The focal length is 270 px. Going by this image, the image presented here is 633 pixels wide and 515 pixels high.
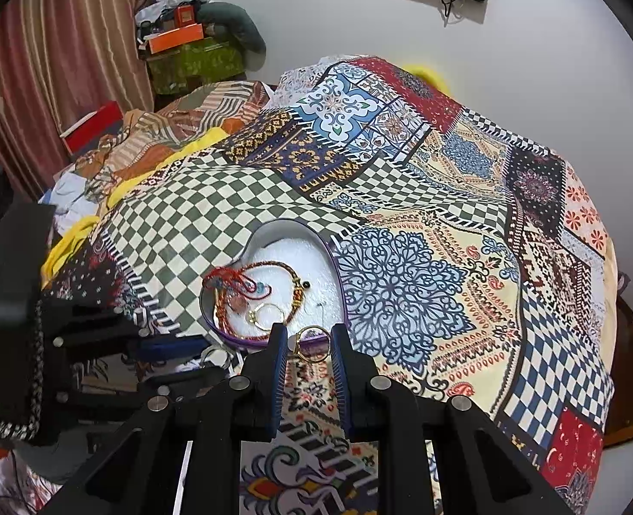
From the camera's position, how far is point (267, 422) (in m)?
0.06

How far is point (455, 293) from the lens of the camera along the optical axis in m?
0.19

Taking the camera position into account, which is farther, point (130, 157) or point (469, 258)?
point (130, 157)

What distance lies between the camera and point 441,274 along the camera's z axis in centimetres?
20.5

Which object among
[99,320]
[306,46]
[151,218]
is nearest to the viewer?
[99,320]

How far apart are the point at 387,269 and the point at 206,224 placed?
169 mm

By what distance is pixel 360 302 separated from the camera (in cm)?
19.7

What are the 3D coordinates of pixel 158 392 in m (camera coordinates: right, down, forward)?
(-0.087, 0.075, 0.115)

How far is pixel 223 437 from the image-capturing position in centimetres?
5.4

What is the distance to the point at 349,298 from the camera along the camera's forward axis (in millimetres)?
200

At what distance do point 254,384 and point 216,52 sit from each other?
1.60m

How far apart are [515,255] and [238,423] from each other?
11.45 inches

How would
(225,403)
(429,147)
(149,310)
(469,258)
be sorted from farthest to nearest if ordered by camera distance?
(429,147), (469,258), (149,310), (225,403)

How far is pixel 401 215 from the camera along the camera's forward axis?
0.839 feet

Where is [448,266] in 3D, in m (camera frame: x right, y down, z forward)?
(0.115, 0.007, 0.211)

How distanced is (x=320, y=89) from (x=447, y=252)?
32.8 centimetres

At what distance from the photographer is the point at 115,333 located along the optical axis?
128 millimetres

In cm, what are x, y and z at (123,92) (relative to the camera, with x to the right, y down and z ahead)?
(-113.8, -101.3, 104.3)

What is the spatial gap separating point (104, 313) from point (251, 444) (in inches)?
5.06

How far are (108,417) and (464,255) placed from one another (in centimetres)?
28.8

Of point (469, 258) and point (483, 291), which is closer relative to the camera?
point (483, 291)

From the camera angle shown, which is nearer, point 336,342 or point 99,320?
point 336,342

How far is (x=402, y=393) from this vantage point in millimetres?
71
